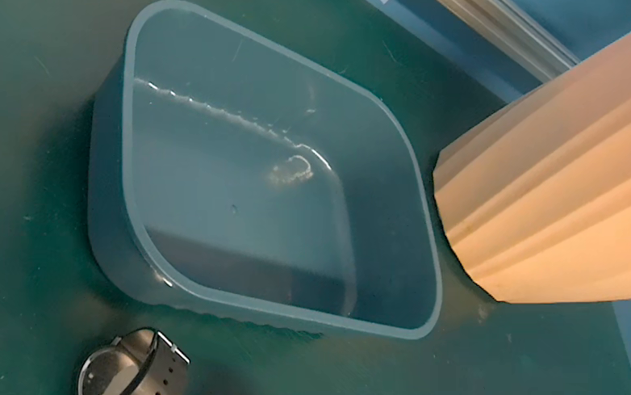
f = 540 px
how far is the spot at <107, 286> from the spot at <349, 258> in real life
19 cm
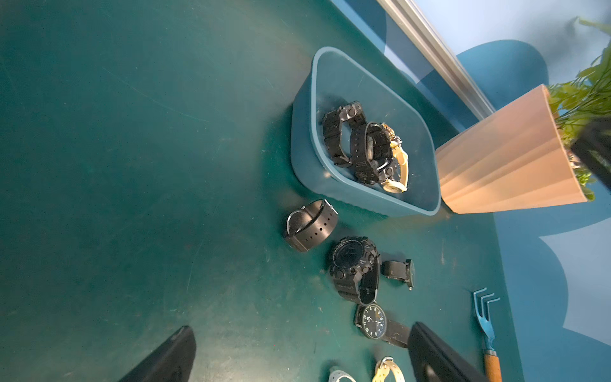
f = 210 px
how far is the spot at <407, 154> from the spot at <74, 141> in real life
40 cm
